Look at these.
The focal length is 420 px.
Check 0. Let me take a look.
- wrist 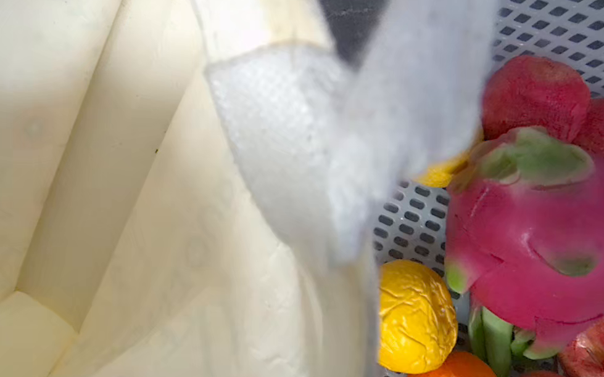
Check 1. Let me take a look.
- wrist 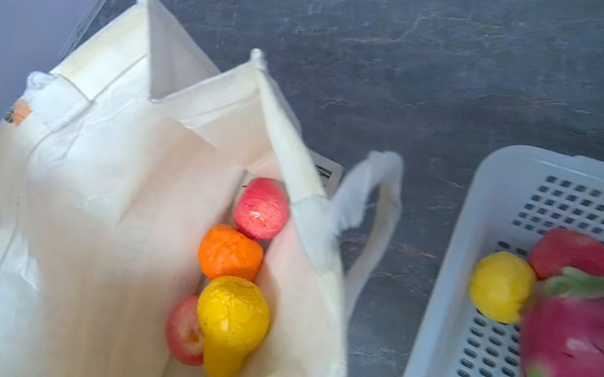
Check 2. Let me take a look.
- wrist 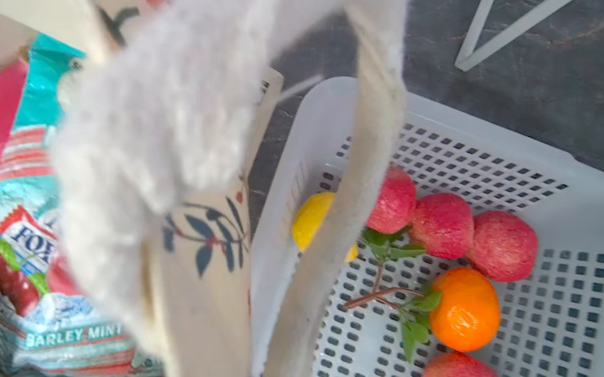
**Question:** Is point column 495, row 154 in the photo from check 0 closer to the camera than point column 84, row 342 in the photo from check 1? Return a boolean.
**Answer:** True

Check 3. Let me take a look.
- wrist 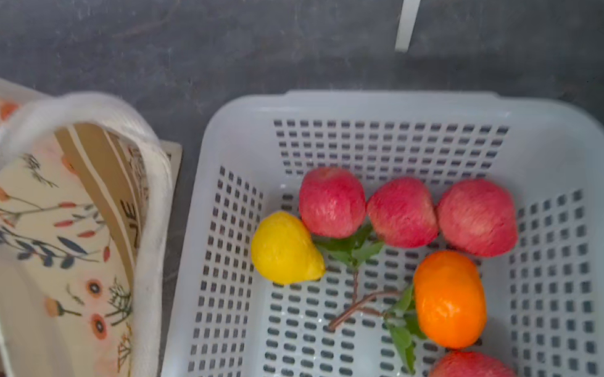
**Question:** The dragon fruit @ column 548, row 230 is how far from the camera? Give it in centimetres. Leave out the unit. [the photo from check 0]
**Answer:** 21.3

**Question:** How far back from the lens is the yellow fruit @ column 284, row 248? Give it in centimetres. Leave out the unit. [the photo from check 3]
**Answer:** 33.5

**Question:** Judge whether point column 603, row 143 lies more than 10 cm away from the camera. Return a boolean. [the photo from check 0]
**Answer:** True

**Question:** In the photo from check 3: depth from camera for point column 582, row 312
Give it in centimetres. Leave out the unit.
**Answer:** 27.8

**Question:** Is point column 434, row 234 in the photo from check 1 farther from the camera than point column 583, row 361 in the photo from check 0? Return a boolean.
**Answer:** True

